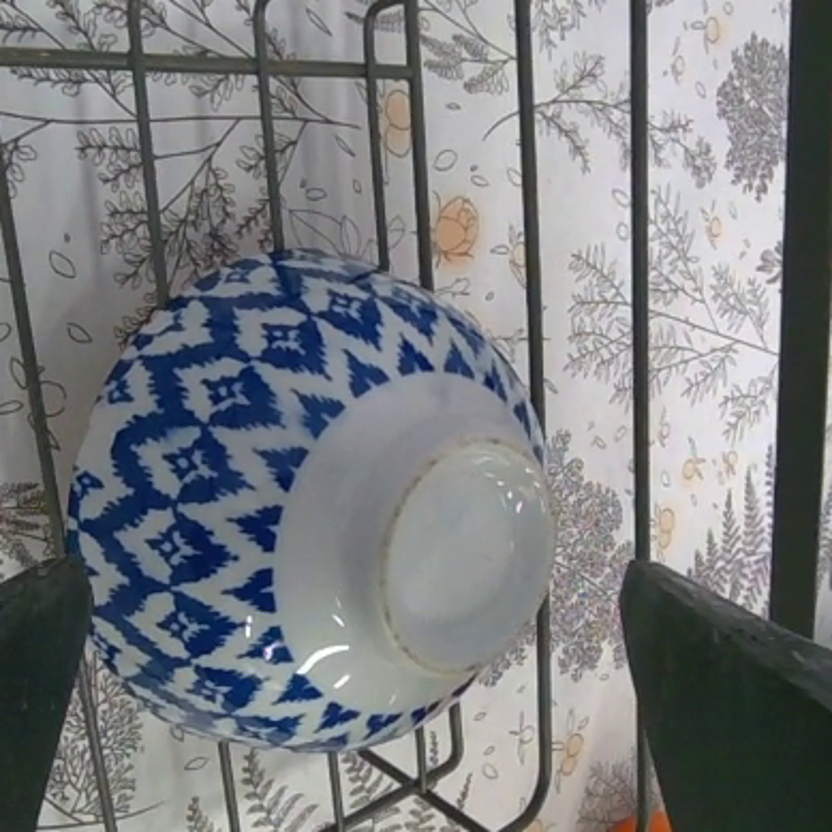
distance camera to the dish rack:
18.5 centimeters.
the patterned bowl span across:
9.8 centimeters.
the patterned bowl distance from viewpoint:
16.4 centimeters.
